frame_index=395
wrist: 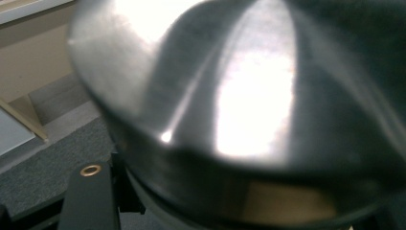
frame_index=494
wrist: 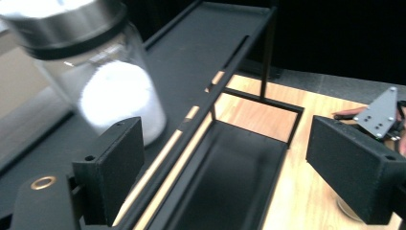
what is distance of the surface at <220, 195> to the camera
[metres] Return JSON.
{"result_m": 0.41}
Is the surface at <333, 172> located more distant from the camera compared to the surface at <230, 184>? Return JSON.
{"result": false}
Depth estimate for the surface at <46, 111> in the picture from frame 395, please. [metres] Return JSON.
{"result_m": 1.74}
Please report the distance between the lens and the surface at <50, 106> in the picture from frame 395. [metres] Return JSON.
{"result_m": 1.77}
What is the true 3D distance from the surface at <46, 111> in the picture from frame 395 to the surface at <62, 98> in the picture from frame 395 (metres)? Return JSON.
{"result_m": 0.16}
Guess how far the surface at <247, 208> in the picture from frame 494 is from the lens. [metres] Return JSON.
{"result_m": 0.39}
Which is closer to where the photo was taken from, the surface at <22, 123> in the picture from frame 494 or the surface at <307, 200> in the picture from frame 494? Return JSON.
{"result": "surface at <307, 200> in the picture from frame 494"}
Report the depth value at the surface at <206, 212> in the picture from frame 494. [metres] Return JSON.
{"result_m": 0.39}
